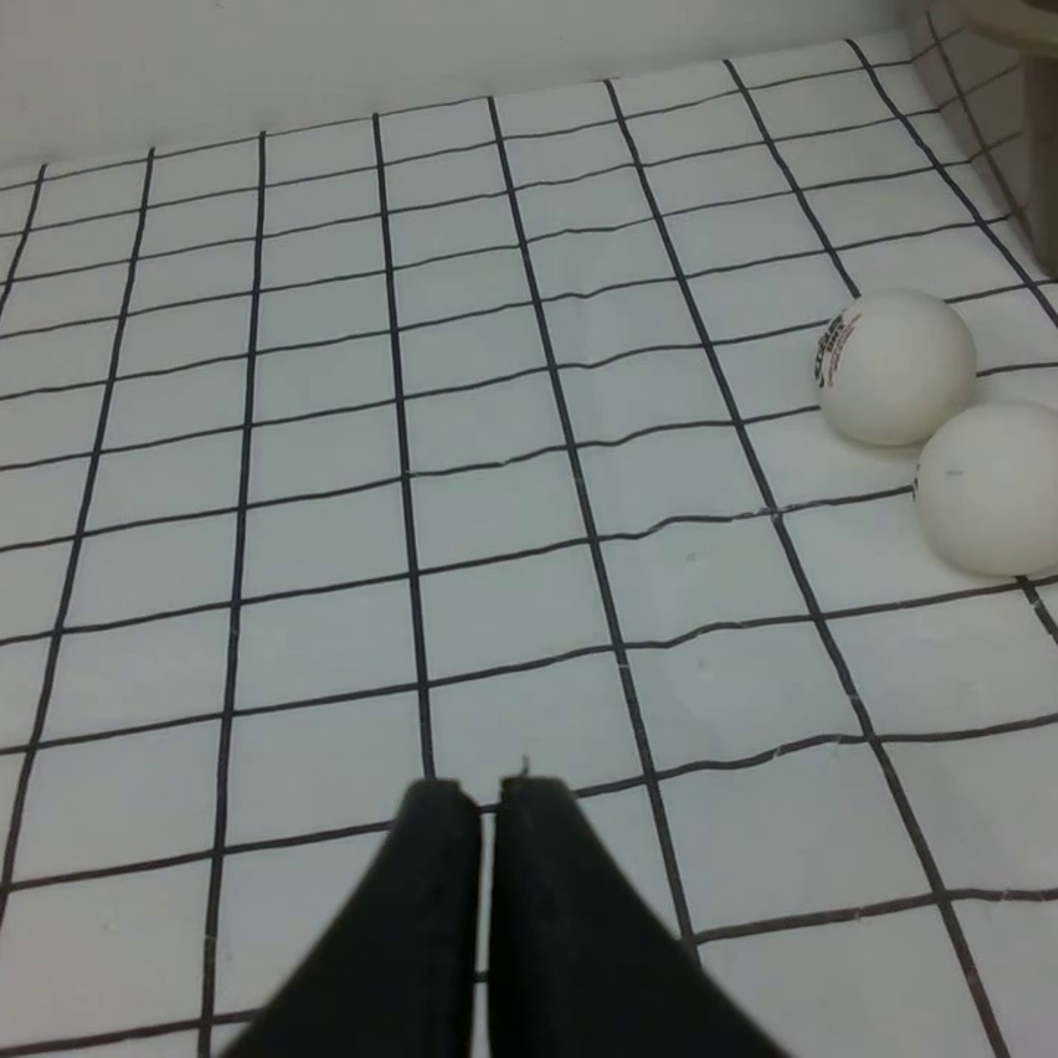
width (the ball near (898, 343)) - 4.0 centimetres
